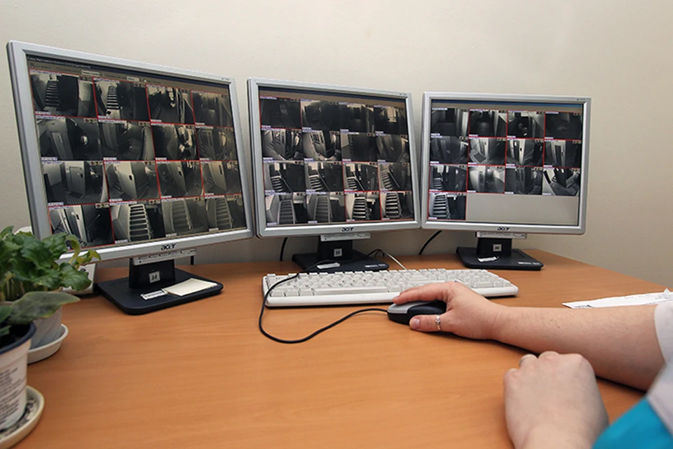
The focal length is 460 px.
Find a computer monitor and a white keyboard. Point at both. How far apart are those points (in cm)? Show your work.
Computer monitor: at (131, 163), depth ≈ 75.3 cm
White keyboard: at (373, 285), depth ≈ 77.9 cm
Offset across the image ≈ 45.0 cm
Depth offset = 77.9 − 75.3 = 2.6 cm
Distance = √(offset across the image² + depth offset²) = √(45.0² + 2.6²) = 45.1 cm
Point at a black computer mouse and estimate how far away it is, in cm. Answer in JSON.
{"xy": [415, 310], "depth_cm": 67.7}
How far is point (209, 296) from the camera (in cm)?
79.4
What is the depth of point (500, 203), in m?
1.07
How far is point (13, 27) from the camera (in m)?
0.85
